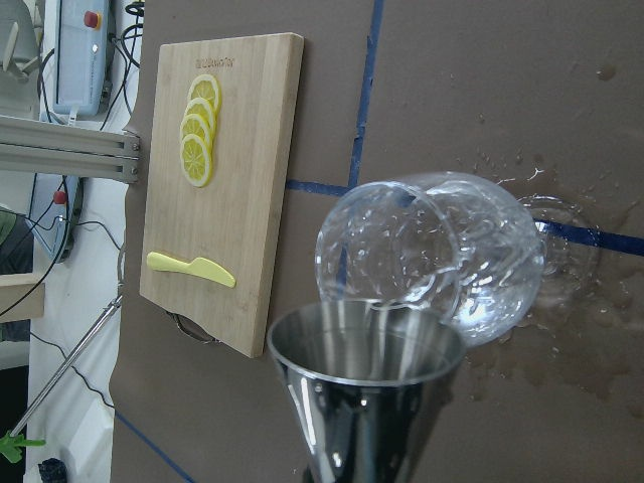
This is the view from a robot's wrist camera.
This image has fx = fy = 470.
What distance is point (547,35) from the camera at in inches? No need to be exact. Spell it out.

twelve inches

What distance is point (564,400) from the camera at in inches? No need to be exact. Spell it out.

twelve inches

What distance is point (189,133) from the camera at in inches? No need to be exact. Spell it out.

twenty-one inches

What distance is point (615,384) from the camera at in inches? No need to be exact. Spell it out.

eleven inches

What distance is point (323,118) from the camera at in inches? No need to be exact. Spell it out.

seventeen inches

